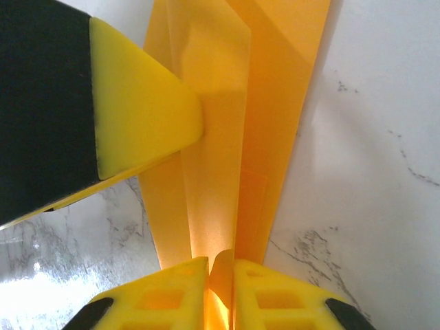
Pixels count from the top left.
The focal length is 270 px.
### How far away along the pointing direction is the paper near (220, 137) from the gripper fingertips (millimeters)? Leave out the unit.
16

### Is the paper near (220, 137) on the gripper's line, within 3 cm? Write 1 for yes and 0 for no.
0

